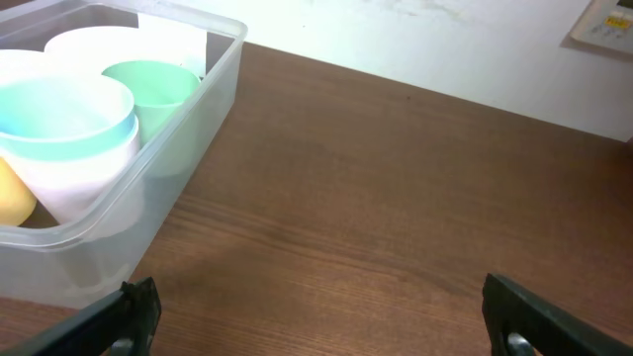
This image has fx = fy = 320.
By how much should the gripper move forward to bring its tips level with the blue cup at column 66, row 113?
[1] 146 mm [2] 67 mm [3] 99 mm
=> 1
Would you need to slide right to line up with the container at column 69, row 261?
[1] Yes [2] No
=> 2
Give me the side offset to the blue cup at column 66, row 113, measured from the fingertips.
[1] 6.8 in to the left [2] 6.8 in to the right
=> 1
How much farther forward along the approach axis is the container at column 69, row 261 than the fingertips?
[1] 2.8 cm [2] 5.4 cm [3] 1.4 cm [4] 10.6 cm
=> 2
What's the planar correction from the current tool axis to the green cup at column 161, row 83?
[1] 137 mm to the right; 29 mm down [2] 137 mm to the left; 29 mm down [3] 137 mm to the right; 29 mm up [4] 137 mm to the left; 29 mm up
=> 4
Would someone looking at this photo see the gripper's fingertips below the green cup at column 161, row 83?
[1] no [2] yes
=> 2
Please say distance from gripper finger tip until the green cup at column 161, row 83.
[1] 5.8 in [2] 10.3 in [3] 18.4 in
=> 2
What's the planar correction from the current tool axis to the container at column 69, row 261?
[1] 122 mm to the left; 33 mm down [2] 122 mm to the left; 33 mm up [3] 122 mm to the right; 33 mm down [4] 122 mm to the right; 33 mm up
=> 1
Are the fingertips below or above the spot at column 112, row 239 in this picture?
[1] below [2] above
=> 1
